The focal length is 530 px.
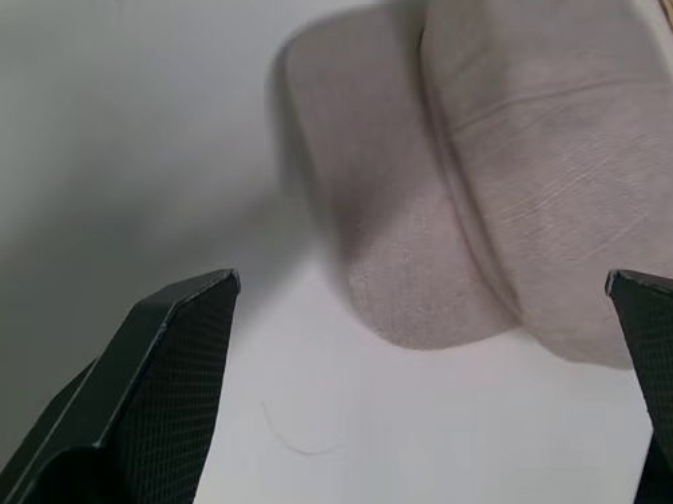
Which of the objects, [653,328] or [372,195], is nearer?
[653,328]

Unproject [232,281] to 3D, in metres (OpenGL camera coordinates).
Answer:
(-0.020, -0.005, -0.100)

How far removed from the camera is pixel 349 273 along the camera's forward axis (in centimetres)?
17.7

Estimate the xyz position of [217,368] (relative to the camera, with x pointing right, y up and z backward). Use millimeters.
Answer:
(-21, -20, -93)

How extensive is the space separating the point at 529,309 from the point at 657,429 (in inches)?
3.22

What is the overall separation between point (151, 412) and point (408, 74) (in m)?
0.158

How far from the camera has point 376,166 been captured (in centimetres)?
17.9

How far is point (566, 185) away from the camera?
6.16 inches

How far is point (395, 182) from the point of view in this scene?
0.178 m

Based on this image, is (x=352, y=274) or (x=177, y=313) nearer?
(x=177, y=313)

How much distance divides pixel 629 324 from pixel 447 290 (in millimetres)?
86

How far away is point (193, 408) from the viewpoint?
8.0cm

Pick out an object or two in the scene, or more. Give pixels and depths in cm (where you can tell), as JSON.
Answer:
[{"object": "table", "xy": [83, 94]}, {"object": "cap", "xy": [523, 199], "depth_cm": 16.0}]

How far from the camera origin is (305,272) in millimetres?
170

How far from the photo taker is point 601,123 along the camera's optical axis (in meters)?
0.158

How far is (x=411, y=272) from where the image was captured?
179 millimetres

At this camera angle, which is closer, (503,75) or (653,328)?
(653,328)
